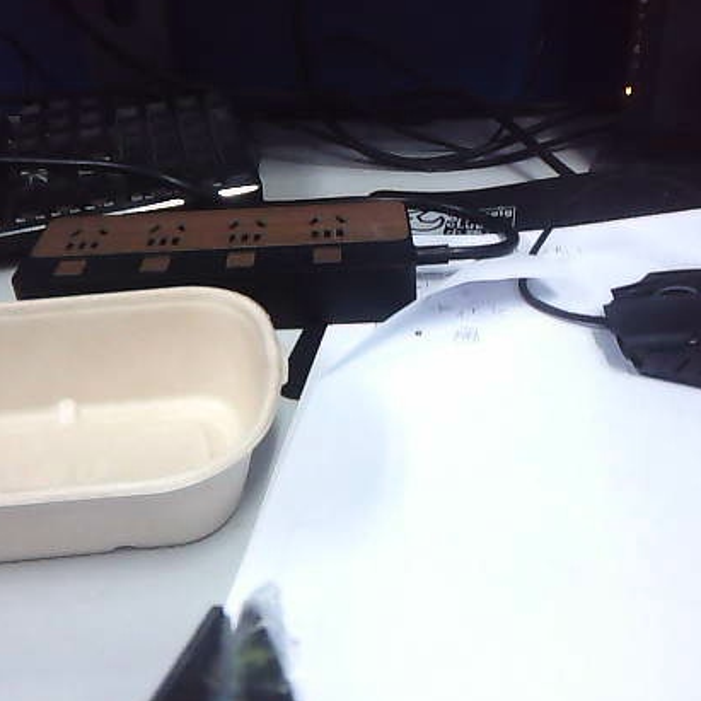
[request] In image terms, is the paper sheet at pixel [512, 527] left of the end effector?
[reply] No
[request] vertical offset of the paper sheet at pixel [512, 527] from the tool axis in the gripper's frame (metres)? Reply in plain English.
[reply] The up/down move of the end effector in its own frame that lines it up with the paper sheet at pixel [512, 527] is 0.12 m down.
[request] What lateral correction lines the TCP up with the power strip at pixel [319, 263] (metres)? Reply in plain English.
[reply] The lateral move that lines the hand up with the power strip at pixel [319, 263] is 0.01 m right.
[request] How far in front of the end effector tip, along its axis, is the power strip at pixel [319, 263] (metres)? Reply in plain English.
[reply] Ignoring sideways offset, the power strip at pixel [319, 263] is ahead of the fingertips along the approach axis by 0.26 m.
